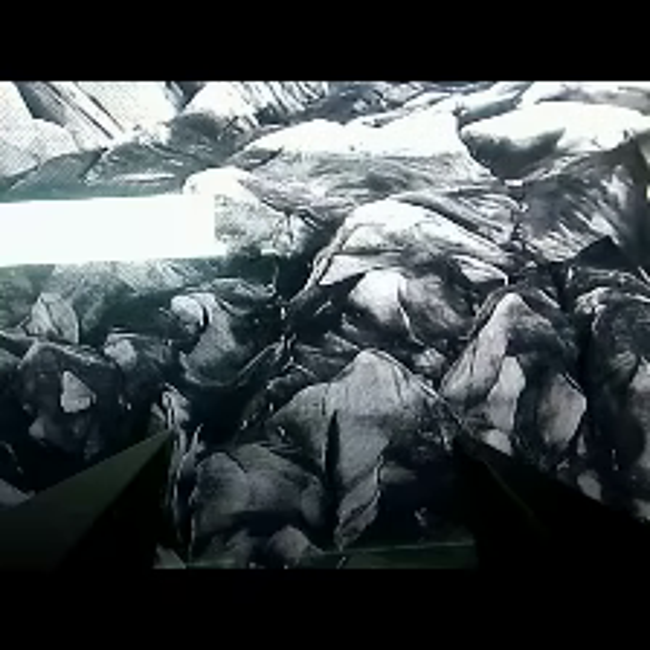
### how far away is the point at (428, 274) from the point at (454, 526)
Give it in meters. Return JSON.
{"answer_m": 0.12}

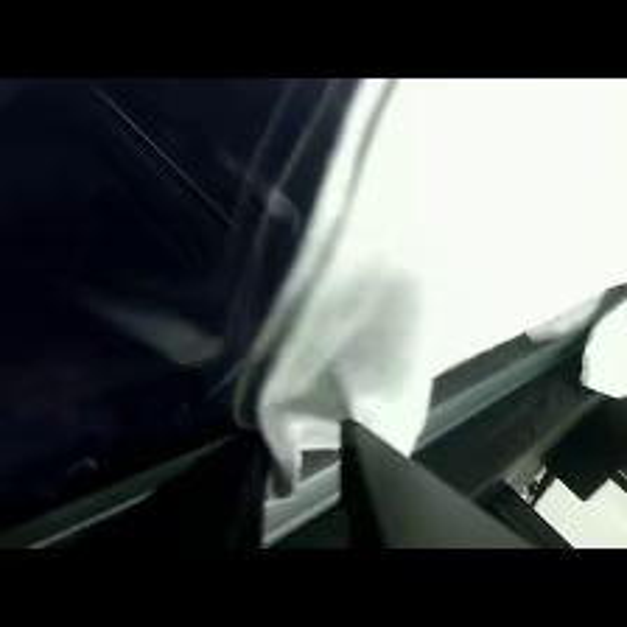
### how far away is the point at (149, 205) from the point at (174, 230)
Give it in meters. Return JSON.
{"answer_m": 0.01}

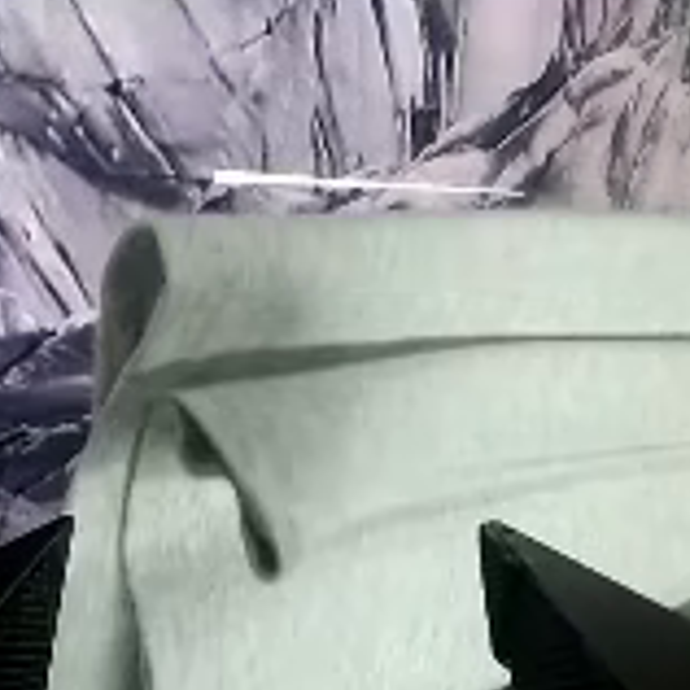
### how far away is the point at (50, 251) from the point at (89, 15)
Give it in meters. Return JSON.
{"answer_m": 0.04}

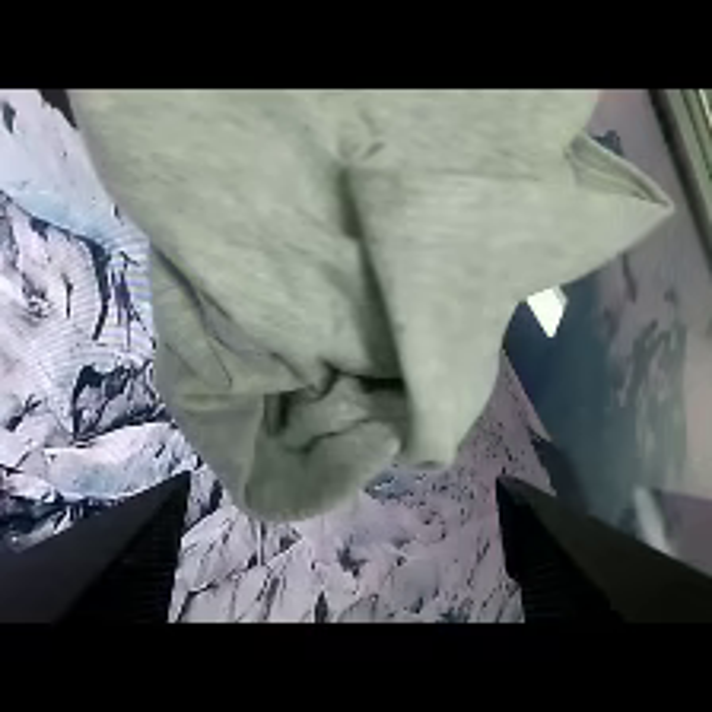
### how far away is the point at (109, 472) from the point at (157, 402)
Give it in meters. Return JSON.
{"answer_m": 0.03}

